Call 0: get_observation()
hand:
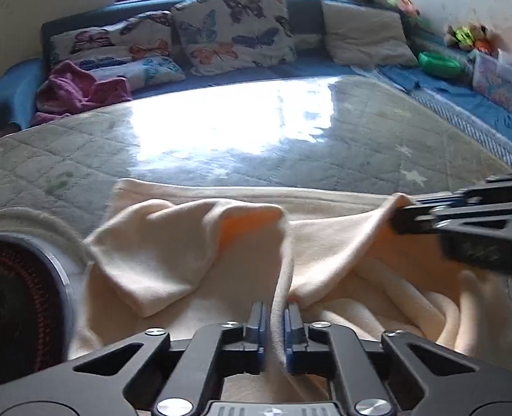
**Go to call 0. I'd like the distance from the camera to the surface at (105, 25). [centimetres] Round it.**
142

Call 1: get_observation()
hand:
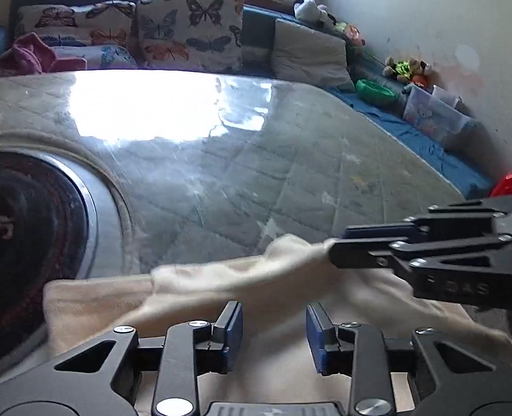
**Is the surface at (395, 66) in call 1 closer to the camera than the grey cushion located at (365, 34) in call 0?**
no

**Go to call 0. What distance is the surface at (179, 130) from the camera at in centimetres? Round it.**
38

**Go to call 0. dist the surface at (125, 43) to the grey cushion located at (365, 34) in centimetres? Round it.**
138

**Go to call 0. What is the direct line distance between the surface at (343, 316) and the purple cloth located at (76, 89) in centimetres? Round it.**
136

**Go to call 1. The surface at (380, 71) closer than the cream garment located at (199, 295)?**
no

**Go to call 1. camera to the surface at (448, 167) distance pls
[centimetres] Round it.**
155

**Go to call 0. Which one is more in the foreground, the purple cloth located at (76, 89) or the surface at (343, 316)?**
surface at (343, 316)

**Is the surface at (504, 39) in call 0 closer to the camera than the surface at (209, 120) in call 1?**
no

